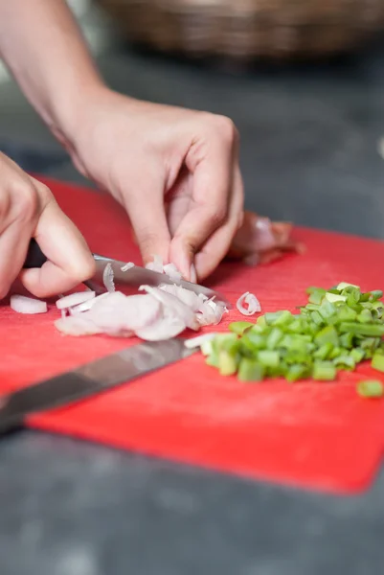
Which is further off, the spot at pixel (181, 263) or the spot at pixel (5, 11)?
Answer: spot at pixel (5, 11)
Quick one: how much further out is the spot at pixel (79, 51) than the spot at pixel (20, 299), in metres?
Answer: 0.15
how far apart the knife at (124, 277) and the spot at pixel (20, 299)
(Unit: metres)
Answer: 0.06
For this image, determine the depth of the knife at (124, 277). (Unit: metres)
Answer: 0.69
